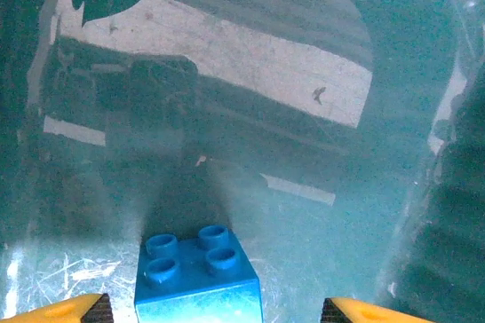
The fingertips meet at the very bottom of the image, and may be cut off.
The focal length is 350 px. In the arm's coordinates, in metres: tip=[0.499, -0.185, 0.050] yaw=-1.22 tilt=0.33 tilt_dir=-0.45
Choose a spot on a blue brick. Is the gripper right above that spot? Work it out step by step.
Blue brick: at (198, 307)
Going straight down, the gripper lands at: (217, 313)
Offset right in the picture ≈ -0.006 m
Offset up in the picture ≈ 0.006 m
Picture right, in the arm's axes = (cos(yaw), sin(yaw)) = (cos(-1.22), sin(-1.22)) = (0.344, -0.939)
Picture up, in the arm's axes = (-sin(yaw), cos(yaw)) = (0.939, 0.344)
Move = offset right × picture right + offset up × picture up = -0.006 × (0.344, -0.939) + 0.006 × (0.939, 0.344) = (0.004, 0.008) m
New position = tip + move = (0.499, -0.185) + (0.004, 0.008) = (0.503, -0.177) m
Distance to move = √(0.004² + 0.008²) = 0.009 m
Lined up (within 0.02 m)? 0.009 < 0.02, so yes
